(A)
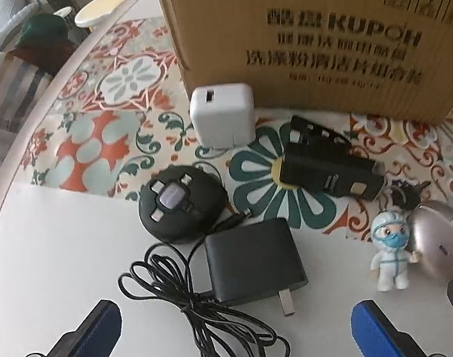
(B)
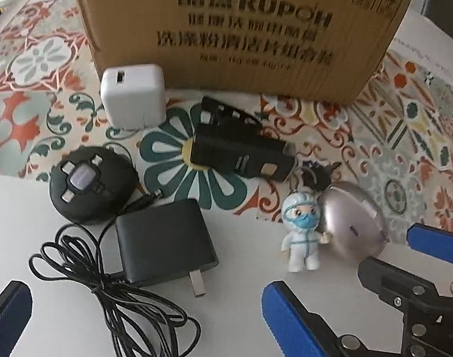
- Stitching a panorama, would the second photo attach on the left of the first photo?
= no
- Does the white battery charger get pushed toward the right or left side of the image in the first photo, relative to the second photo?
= right
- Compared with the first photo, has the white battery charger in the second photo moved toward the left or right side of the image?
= left
